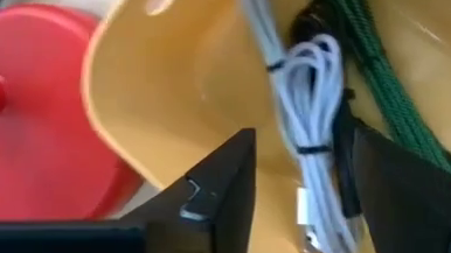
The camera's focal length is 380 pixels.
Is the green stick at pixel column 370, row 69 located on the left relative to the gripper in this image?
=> no
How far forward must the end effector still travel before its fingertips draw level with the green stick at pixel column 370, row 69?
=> 88 mm
